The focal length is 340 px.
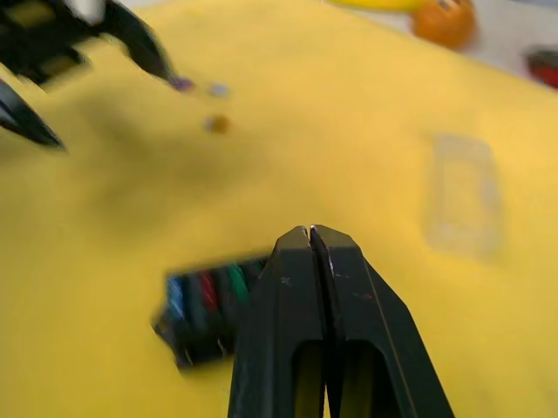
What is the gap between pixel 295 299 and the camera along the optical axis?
0.062 m

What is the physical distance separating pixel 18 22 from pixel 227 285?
0.620ft

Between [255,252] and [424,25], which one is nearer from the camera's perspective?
[255,252]

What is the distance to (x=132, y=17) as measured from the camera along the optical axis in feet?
0.682

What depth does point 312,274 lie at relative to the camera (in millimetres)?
68

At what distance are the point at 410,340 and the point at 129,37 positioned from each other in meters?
0.231

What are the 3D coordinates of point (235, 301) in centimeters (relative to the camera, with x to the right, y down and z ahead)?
(-2.0, 4.3, 15.8)

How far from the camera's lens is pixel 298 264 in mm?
70

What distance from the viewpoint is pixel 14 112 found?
17.3cm

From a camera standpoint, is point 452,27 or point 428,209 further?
point 452,27

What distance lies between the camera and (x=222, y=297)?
0.523 ft

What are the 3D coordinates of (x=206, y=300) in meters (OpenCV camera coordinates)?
(-0.033, 0.043, 0.158)

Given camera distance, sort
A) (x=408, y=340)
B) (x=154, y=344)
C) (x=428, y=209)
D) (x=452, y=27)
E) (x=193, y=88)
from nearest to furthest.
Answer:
1. (x=408, y=340)
2. (x=154, y=344)
3. (x=428, y=209)
4. (x=193, y=88)
5. (x=452, y=27)

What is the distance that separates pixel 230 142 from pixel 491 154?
0.206 meters

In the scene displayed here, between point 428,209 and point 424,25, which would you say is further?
point 424,25

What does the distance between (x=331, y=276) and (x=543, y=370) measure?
166 millimetres

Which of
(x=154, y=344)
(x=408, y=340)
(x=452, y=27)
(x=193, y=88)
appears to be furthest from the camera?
(x=452, y=27)

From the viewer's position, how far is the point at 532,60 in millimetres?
403

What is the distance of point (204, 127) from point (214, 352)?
0.628 ft

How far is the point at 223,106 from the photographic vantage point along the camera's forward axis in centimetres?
31.0

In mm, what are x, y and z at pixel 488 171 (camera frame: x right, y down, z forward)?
(156, -26, 253)

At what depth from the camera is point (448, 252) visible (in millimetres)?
208

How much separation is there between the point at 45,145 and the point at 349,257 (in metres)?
0.181
